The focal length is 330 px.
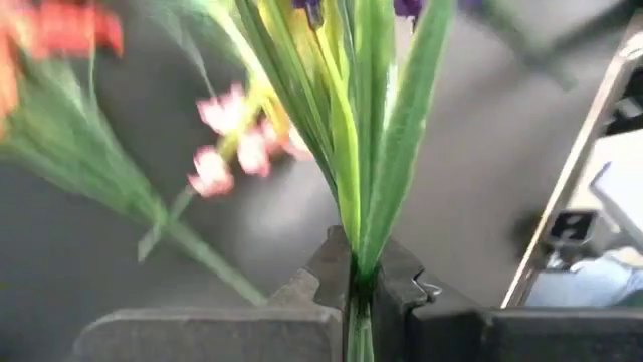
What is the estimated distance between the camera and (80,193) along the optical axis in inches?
9.51

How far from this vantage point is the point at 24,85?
238mm

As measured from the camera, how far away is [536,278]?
0.368 metres

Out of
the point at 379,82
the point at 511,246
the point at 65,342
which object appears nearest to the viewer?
the point at 379,82

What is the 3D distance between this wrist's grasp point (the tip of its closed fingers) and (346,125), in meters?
0.042

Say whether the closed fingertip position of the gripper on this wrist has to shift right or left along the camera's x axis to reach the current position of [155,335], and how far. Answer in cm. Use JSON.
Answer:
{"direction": "left", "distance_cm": 2.8}

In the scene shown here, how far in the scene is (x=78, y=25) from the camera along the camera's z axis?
0.255 metres

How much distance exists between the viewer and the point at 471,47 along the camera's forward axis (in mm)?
386

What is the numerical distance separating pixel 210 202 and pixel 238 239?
39 millimetres

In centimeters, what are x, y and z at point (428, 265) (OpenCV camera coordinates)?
(10.5, 8.3, 32.8)

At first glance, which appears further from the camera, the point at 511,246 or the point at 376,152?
the point at 511,246

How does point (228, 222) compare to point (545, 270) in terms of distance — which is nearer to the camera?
point (228, 222)

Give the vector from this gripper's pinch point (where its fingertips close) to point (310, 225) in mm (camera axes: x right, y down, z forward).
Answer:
(-22, 19, 185)

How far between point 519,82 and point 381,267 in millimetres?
429

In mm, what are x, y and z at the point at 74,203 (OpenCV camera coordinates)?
(-186, 15, 239)

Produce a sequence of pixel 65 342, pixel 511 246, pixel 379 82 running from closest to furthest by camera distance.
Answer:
1. pixel 379 82
2. pixel 65 342
3. pixel 511 246

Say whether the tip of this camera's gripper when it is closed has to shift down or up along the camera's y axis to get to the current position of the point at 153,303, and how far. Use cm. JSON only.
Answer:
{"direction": "down", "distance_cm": 7.2}

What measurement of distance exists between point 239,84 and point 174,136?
2.85 inches

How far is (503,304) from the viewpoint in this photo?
353mm

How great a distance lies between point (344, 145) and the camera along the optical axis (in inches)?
3.41

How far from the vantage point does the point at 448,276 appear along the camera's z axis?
13.15 inches

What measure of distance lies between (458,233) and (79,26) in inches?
15.41

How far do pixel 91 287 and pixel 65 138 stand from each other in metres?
0.113

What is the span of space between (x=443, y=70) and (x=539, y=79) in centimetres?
15.0

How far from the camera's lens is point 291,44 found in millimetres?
87

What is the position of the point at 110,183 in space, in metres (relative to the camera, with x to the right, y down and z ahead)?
(-0.165, 0.000, 0.248)

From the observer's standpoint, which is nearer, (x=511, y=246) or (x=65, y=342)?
(x=65, y=342)
